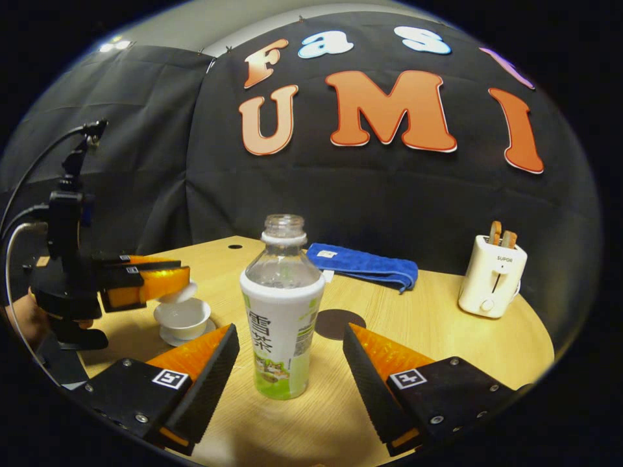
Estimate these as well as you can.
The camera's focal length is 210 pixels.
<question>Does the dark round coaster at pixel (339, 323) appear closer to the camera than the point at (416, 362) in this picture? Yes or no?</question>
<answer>No.</answer>
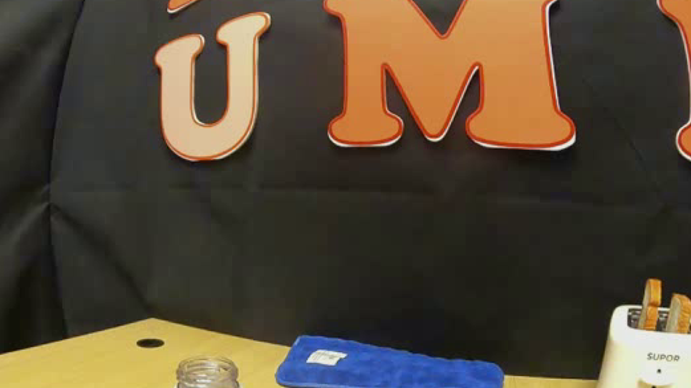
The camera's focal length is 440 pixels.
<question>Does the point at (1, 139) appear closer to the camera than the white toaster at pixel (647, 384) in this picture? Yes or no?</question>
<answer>No.</answer>
